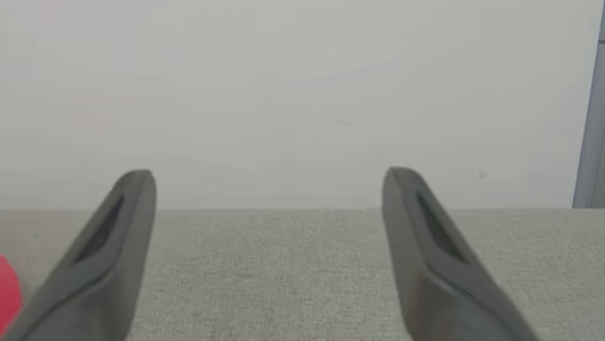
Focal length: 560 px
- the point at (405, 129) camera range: 24.7 inches.
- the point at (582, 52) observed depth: 23.5 inches.
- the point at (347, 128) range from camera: 24.7 inches.
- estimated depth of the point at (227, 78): 23.7 inches.
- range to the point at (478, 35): 23.1 inches.
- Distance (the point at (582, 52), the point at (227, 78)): 14.7 inches.
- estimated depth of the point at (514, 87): 24.0 inches.
